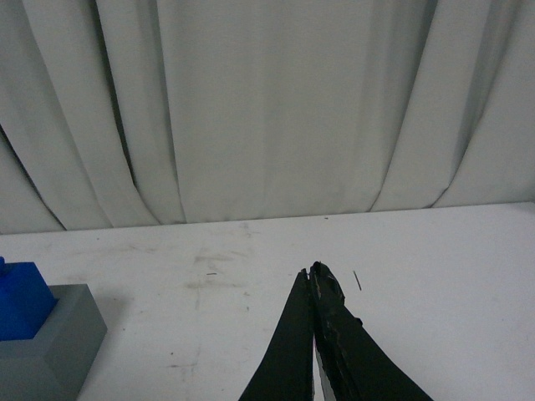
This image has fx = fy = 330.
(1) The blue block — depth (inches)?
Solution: 11.9 in.
